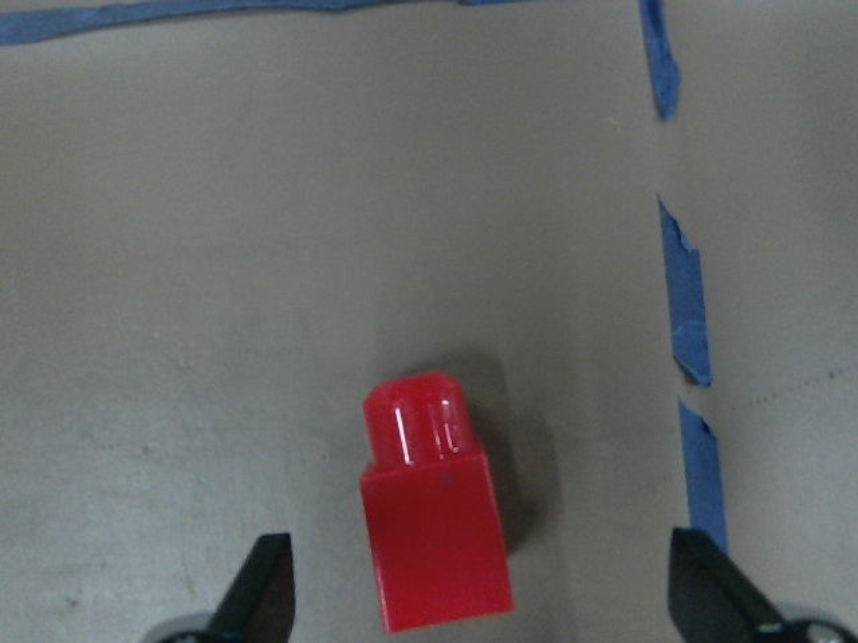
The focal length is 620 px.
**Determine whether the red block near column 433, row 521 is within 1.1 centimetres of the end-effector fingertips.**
no

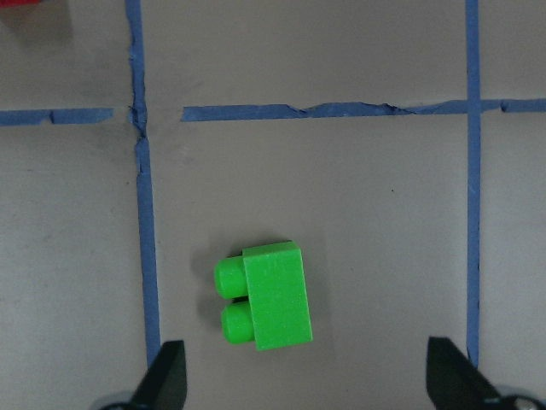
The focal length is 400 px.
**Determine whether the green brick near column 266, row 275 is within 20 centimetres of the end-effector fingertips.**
yes

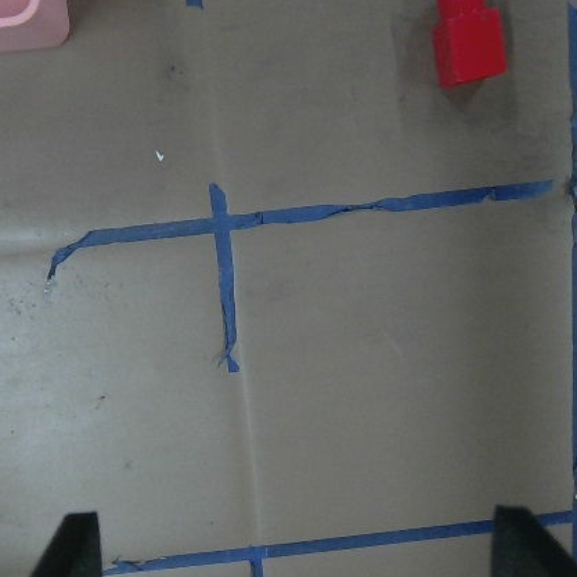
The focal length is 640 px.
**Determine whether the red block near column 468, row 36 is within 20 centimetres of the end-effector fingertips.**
no

